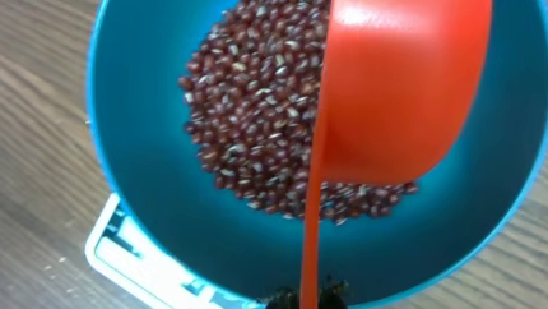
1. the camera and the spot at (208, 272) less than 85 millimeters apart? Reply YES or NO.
NO
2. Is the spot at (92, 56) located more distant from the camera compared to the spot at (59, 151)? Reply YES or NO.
NO
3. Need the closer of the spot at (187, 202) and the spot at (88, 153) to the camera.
It looks like the spot at (187, 202) is nearer.
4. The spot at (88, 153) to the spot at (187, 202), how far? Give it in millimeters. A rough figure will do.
Looks like 118 millimeters.
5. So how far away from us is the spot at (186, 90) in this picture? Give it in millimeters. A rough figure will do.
That's 204 millimeters.
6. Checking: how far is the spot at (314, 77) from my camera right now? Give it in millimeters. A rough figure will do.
About 190 millimeters.
